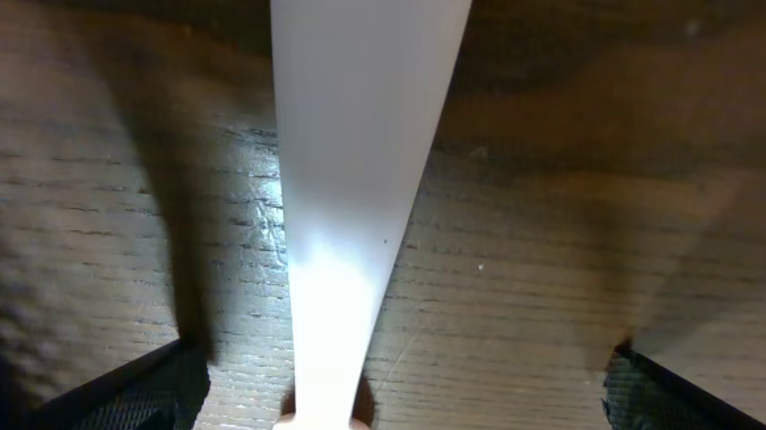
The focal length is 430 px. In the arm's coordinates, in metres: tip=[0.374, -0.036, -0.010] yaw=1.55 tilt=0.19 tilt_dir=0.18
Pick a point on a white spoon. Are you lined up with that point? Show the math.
White spoon: pixel (363, 38)
Spot straight below the gripper: (401, 365)
Gap right in the image: about -0.005 m
Gap up in the image: about 0.071 m
Image right, in the arm's axes = (cos(yaw), sin(yaw)) = (cos(1.55), sin(1.55)) = (0.021, 1.000)
Image up, in the arm's axes = (-sin(yaw), cos(yaw)) = (-1.000, 0.021)
Move = gap right * image right + gap up * image up = -0.005 * (0.021, 1.000) + 0.071 * (-1.000, 0.021) = (-0.071, -0.004) m
New position = tip + move = (0.374, -0.036) + (-0.071, -0.004) = (0.303, -0.040) m
Distance to move = sqrt((-0.071)^2 + (-0.004)^2) = 0.071 m
Lined up (within 0.02 m)? 0.071 >= 0.02, so no
